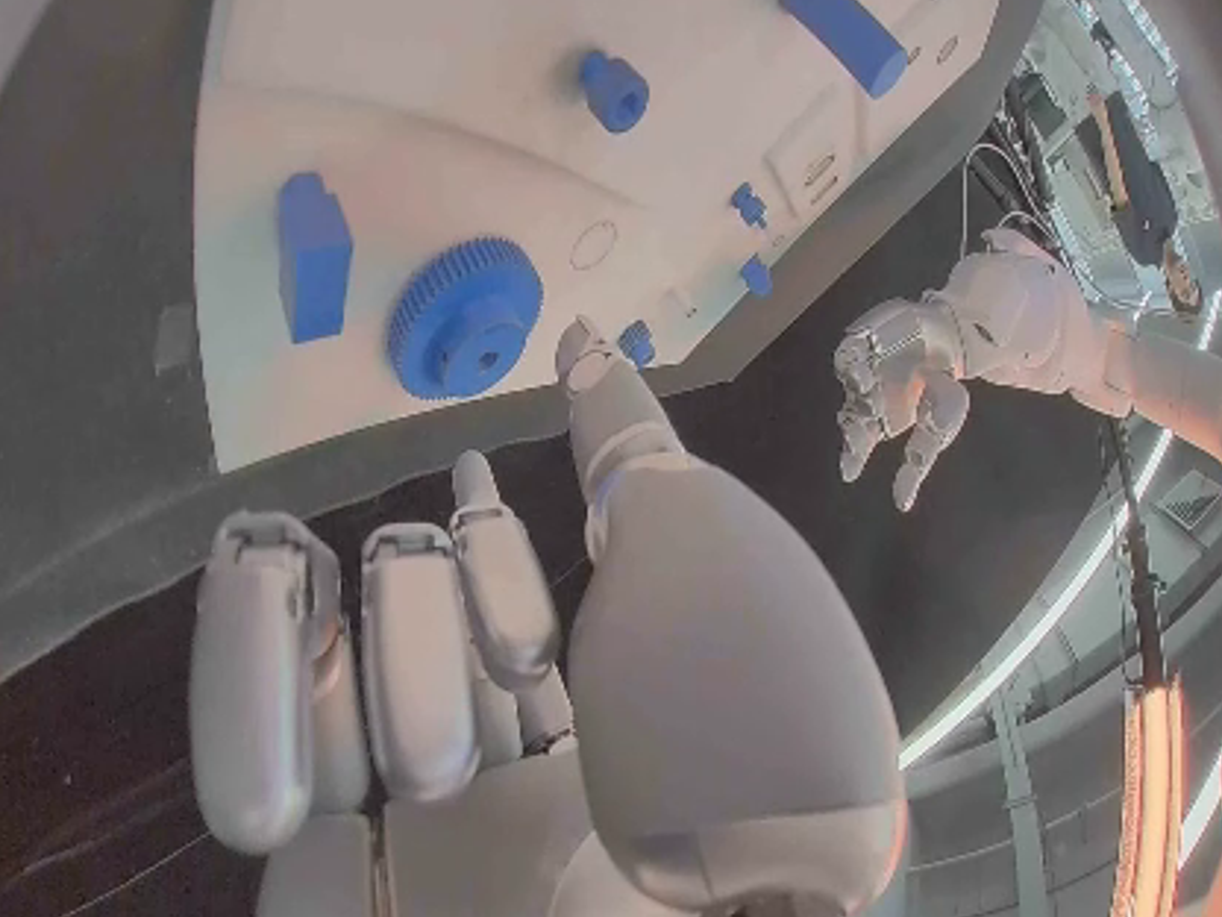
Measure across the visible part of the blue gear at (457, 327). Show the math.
Real span ~ 5.8 cm
Edge pixels: (401, 384), (528, 257)
Span in pixels = sqrt((528 - 401)**2 + (384 - 257)**2) = 180 px
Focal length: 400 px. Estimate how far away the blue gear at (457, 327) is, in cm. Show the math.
Depth = focal length * real span / span in pixels = 400 * 5.8 / 180 = 12.9 cm
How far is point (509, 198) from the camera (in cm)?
11.1
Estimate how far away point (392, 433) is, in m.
0.18
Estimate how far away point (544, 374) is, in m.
0.24
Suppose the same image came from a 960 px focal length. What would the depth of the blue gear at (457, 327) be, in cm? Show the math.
Depth = focal length * real span / span in pixels = 960 * 5.8 / 180 = 30.9 cm
